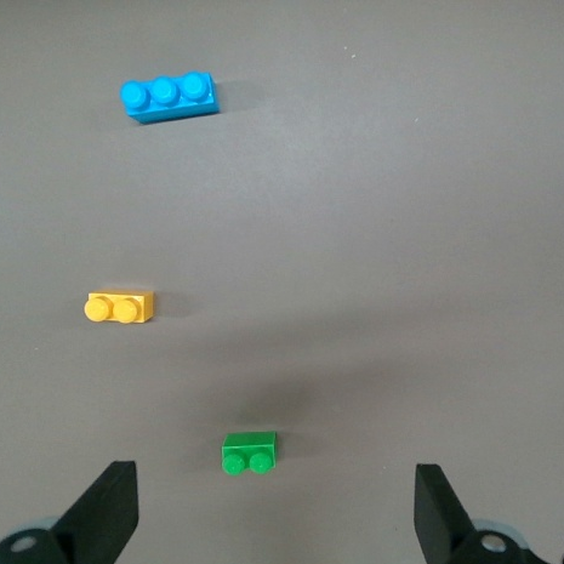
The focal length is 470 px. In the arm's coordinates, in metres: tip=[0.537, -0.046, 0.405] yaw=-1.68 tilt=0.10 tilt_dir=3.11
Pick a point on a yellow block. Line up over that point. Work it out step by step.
Yellow block: pixel (125, 306)
Spot straight below the gripper: (296, 285)
Error right in the picture ≈ -0.189 m
Error up in the picture ≈ -0.010 m
Picture right, in the arm's axes = (cos(yaw), sin(yaw)) = (cos(-1.68), sin(-1.68)) = (-0.109, -0.994)
Picture up, in the arm's axes = (-sin(yaw), cos(yaw)) = (0.994, -0.109)
Move = error right * picture right + error up * picture up = -0.189 * (-0.109, -0.994) + (-0.010) * (0.994, -0.109) = (0.011, 0.189) m
New position = tip + move = (0.537, -0.046) + (0.011, 0.189) = (0.548, 0.143) m
Length of the move = sqrt(0.011^2 + 0.189^2) = 0.189 m
Already lined up (within 0.02 m)? 0.189 >= 0.02, so no
